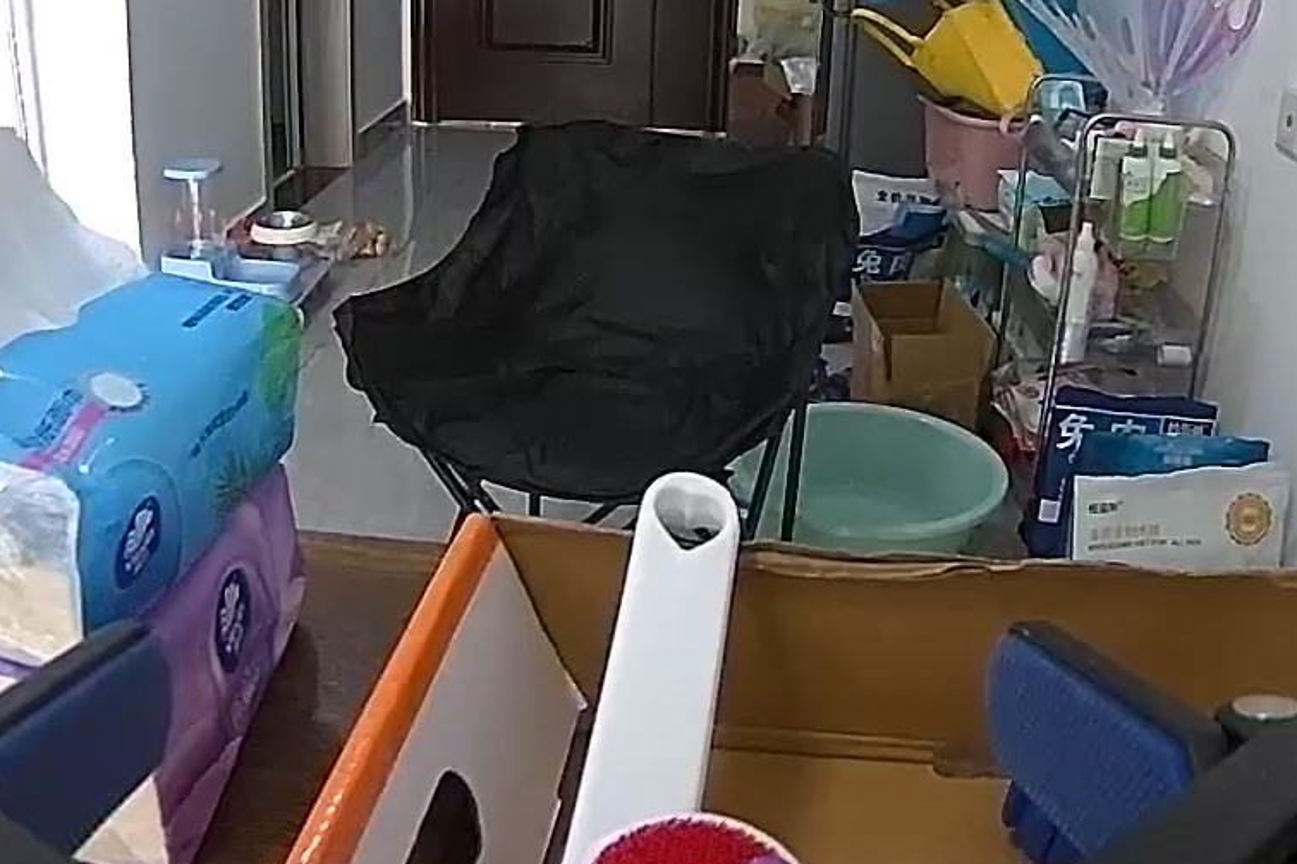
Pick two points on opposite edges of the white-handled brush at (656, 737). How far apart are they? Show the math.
Physical span ≈ 2.7 cm
Edge pixels: (591, 723), (710, 749)
Apparent span = √((710 - 591)² + (749 - 723)²) = 122 px
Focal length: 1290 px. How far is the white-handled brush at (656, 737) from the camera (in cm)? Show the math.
Distance = focal length · physical span / apparent span = 1290 · 2.7 / 122 = 28.5 cm
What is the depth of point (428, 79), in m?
4.633
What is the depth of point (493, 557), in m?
0.335
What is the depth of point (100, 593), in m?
0.272
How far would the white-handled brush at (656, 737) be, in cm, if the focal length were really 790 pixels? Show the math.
Distance = focal length · physical span / apparent span = 790 · 2.7 / 122 = 17.5 cm
